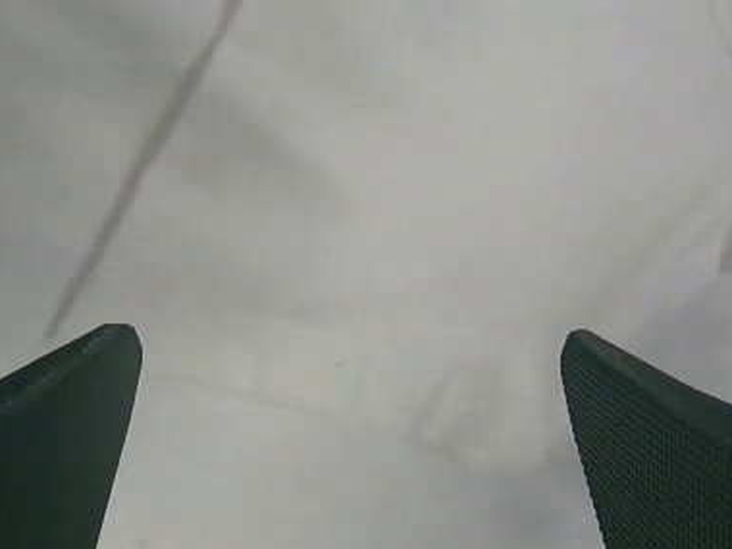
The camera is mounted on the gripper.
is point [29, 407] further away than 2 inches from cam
yep

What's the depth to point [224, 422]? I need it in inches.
~9.6 inches

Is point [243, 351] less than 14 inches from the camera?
yep

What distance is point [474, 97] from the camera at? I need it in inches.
~8.8 inches

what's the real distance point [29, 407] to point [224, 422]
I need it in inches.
~5.8 inches

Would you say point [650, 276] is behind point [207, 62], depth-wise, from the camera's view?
yep

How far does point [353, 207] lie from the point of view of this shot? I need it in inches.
~8.8 inches

